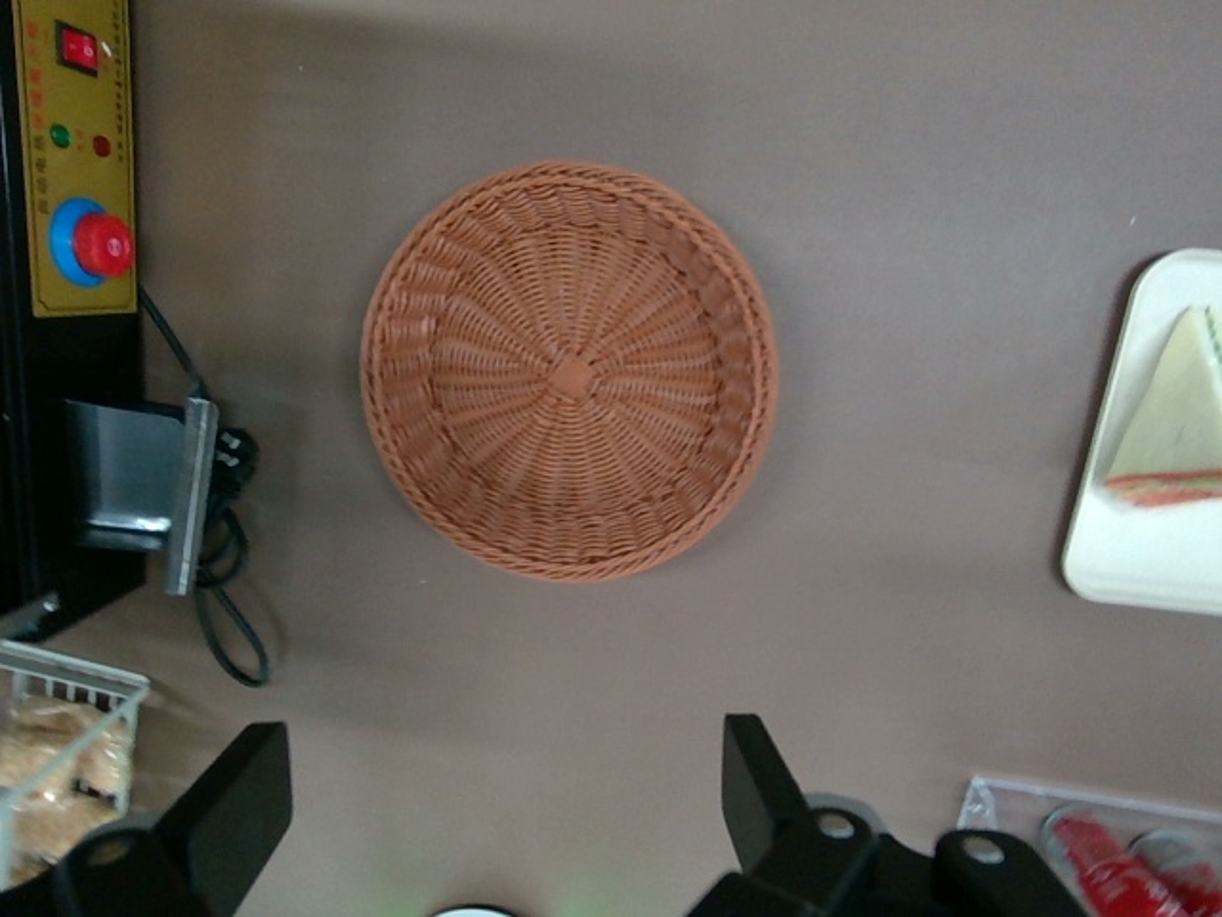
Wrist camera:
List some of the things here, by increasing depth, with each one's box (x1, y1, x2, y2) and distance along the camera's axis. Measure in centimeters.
black yellow control box: [0, 0, 143, 634]; 50.5 cm
round wicker basket: [363, 162, 777, 581]; 55.8 cm
red soda can: [1043, 806, 1188, 917]; 57.4 cm
white rectangular plate: [1064, 250, 1222, 615]; 57.6 cm
clear plastic bin: [959, 776, 1222, 898]; 64.0 cm
packaged bread: [13, 695, 103, 736]; 64.3 cm
packaged bread: [15, 793, 118, 862]; 64.5 cm
packaged bread: [76, 720, 132, 797]; 64.9 cm
white plastic basket: [0, 640, 149, 888]; 65.5 cm

